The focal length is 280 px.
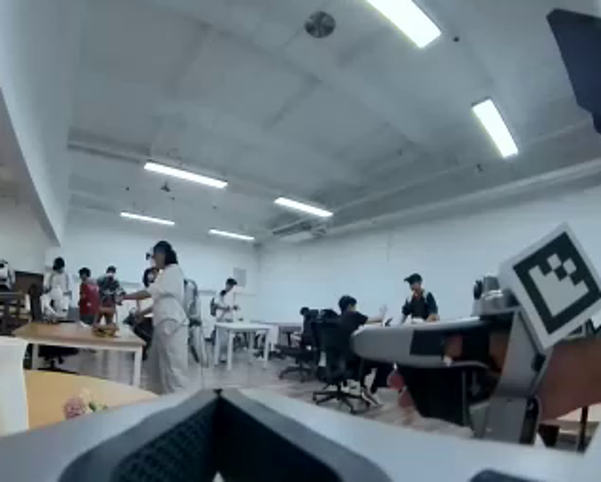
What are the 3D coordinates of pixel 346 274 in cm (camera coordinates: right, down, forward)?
(92.2, 65.9, 588.8)

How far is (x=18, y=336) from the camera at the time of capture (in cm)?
123.5

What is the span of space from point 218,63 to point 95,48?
1340 millimetres

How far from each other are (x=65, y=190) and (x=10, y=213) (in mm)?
1440

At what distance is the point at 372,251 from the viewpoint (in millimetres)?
5682

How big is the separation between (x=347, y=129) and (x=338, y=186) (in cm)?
180.7

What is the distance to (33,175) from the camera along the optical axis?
183.9 centimetres

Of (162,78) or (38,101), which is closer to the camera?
(38,101)

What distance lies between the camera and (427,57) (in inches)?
113.36

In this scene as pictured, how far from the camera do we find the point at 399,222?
5.534 meters

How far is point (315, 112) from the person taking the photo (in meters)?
3.765

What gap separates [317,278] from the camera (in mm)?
6232

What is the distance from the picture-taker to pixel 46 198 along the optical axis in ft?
8.401

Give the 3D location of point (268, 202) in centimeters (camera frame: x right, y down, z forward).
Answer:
(-65.0, -81.5, 595.1)

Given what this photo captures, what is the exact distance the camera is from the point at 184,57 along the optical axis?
259.5cm

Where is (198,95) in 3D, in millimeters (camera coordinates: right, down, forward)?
(-1179, -1833, 3184)

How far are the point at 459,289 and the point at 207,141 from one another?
4.553 m

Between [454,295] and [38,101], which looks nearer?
[38,101]

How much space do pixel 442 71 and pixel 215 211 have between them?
15.380ft

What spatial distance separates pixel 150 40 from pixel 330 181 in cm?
401.0

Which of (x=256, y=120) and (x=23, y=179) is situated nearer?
(x=23, y=179)

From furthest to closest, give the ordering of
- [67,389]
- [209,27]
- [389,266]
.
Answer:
1. [389,266]
2. [209,27]
3. [67,389]

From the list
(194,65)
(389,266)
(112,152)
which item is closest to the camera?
(194,65)
